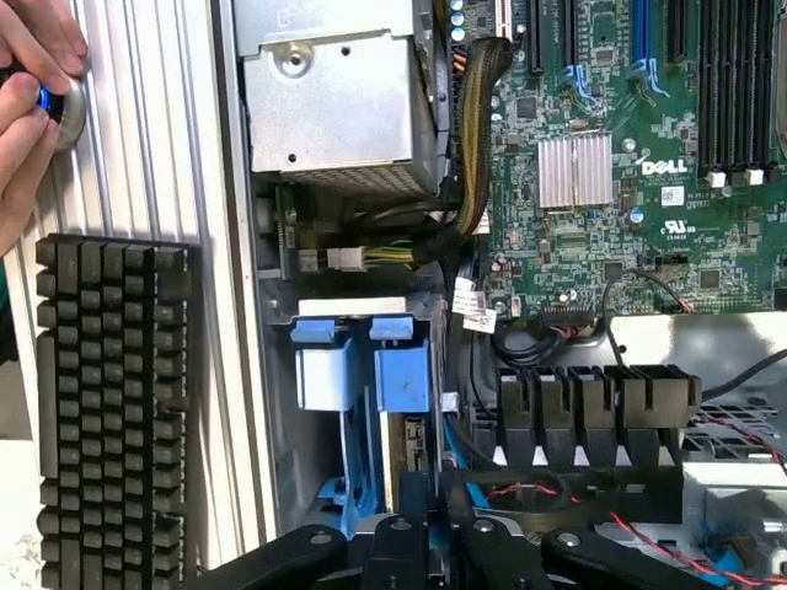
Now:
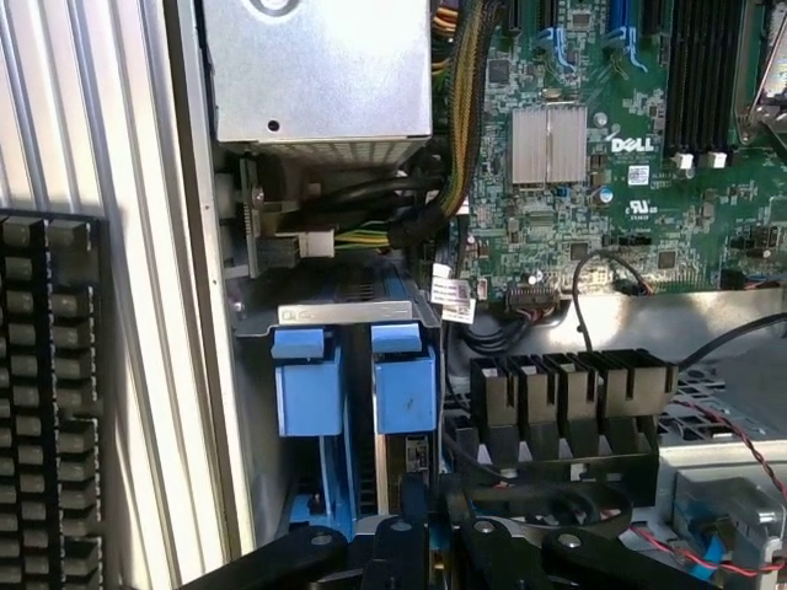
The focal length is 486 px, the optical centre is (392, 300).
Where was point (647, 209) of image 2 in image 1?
[684, 229]
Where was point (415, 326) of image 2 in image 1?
[409, 319]
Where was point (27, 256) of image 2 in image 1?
[141, 275]
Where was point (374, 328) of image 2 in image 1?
[375, 320]
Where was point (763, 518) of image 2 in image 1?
[770, 528]
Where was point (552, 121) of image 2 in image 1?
[577, 148]
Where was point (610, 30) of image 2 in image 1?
[633, 62]
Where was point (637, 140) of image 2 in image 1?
[669, 162]
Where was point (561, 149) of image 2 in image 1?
[587, 174]
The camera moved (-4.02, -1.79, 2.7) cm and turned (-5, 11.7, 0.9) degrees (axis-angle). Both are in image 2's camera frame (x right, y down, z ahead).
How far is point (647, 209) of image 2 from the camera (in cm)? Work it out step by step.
Match in image 1: (684, 229)
Lens distortion: small
Corrected for the turn = (684, 229) rotated by (5, -11.7, -0.9) degrees = (564, 190)
Shift in x = 564 - 647 = -83 px
Pixels from centre = 564 - 392 = 172 px
Depth = (focal length · move right - pixels from centre · move ahead) / shift = (486 · (-4.02) - 172 · 2.7) / (-83) = (-1953.72 - 464.4) / (-83) = -2418.12 / (-83) = 29.1 cm
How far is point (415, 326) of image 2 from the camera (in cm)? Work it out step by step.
Match in image 1: (409, 319)
Lens distortion: small
Corrected for the turn = (409, 319) rotated by (5, -11.7, -0.9) degrees = (309, 277)
Shift in x = 309 - 415 = -106 px
Pixels from centre = 309 - 392 = -83 px
Depth = (focal length · move right - pixels from centre · move ahead) / shift = (486 · (-4.02) - (-83) · 2.7) / (-106) = (-1953.72 - (-224.1)) / (-106) = -1729.62 / (-106) = 16.3 cm
